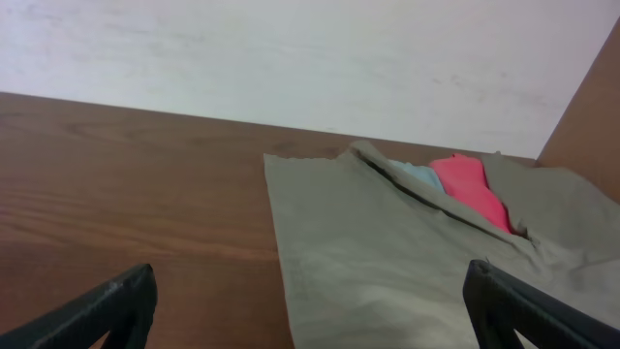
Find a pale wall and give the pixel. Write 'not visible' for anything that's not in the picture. x=290, y=58
